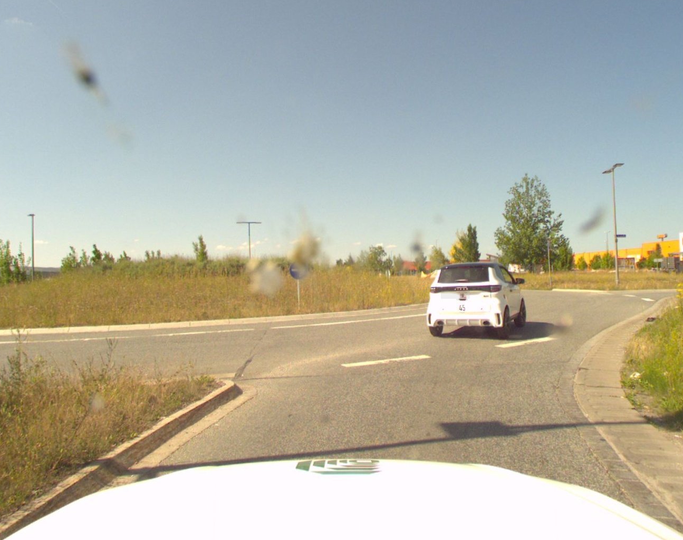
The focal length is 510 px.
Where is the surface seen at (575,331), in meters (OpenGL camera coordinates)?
(4.66, -1.21, -10.30)

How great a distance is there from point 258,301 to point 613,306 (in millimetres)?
11094

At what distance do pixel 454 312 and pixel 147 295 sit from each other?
11.3 meters

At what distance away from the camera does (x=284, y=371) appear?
7256mm

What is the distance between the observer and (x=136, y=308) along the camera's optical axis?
1584cm

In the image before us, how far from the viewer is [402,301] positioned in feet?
56.1

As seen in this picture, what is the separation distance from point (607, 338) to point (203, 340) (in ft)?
25.6

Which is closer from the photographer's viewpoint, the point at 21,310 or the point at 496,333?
the point at 496,333

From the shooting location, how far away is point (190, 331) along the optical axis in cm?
1211

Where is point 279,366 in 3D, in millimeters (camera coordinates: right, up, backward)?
(-922, -1402, -7548)

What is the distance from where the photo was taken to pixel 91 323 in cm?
1352

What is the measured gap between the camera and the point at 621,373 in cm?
658

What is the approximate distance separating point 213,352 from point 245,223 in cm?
4363

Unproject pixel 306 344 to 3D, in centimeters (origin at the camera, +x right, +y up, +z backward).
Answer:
(-66, -138, -960)

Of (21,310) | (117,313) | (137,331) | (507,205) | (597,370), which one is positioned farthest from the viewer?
(507,205)

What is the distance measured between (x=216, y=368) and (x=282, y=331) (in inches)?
160

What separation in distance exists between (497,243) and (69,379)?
176ft

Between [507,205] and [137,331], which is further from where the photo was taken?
[507,205]

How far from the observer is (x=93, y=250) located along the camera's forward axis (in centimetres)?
6632

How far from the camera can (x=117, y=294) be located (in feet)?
57.5

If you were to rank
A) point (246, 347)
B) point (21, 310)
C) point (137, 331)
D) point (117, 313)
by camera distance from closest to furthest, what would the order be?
point (246, 347), point (137, 331), point (117, 313), point (21, 310)

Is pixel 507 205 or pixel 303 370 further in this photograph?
pixel 507 205

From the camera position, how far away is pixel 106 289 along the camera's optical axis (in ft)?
58.0
